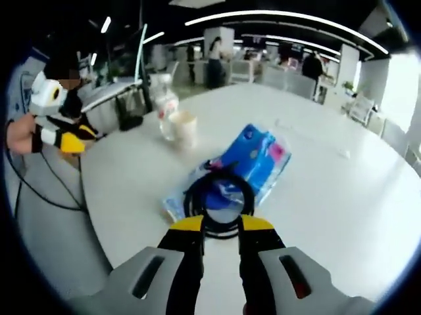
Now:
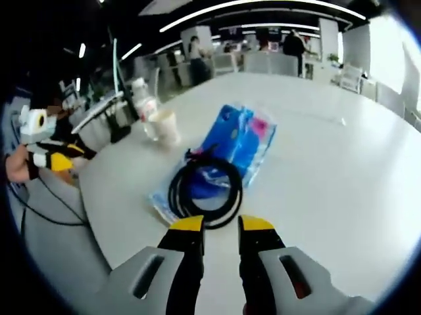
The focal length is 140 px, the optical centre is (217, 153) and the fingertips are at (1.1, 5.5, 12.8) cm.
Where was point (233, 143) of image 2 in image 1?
[252, 163]
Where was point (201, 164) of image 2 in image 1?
[219, 177]
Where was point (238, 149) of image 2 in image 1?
[255, 170]
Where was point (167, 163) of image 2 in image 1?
[181, 167]
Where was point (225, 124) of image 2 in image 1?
[246, 143]
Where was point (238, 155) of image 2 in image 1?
[254, 175]
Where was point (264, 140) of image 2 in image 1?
[279, 164]
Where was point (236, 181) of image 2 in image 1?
[250, 199]
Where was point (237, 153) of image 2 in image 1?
[254, 173]
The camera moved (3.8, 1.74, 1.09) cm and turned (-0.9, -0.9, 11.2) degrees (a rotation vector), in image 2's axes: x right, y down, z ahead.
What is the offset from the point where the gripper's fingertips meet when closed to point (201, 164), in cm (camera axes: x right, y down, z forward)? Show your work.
Same point in image 1: (219, 177)
Lens distortion: small
With the camera's turn undone = (219, 177) rotated by (0.9, 0.9, -11.2) degrees = (226, 174)
Disparity in x = 226 - 201 = 25 px
Pixels from centre = 226 - 217 = 9 px
Depth = (focal length * move right - pixels from centre * move ahead) / disparity = (140 * 3.8 - 9 * 1.09) / 25 = (532 - 9.81) / 25 = 522.19 / 25 = 20.9 cm
Right of the camera = (x - centre x) * depth / focal length = (201 - 217) * 20.9 / 140 = -2.4 cm
Down from the camera = (y - centre y) * depth / focal length = (164 - 153) * 20.9 / 140 = 1.6 cm
Offset = (right, down, depth) - fingertips = (-2.4, 1.6, 20.9) - (1.1, 5.5, 12.8) = (-3.5, -3.9, 8.1) cm
Between the fingers? no
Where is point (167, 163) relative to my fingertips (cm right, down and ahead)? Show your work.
Same point in image 1: (181, 167)
Lens distortion: small
With the camera's turn undone = (181, 167) rotated by (0.9, 0.9, -11.2) degrees = (187, 171)
Disparity in x = 187 - 167 = 20 px
Pixels from centre = 187 - 217 = -30 px
Depth = (focal length * move right - pixels from centre * move ahead) / disparity = (140 * 3.8 - (-30) * 1.09) / 20 = (532 - (-32.7)) / 20 = 564.7 / 20 = 28.2 cm
Right of the camera: about -10.6 cm
Down from the camera: about 2.1 cm
Offset = (right, down, depth) - fingertips = (-10.6, 2.1, 28.2) - (1.1, 5.5, 12.8) = (-11.7, -3.4, 15.4) cm
Between the fingers? no
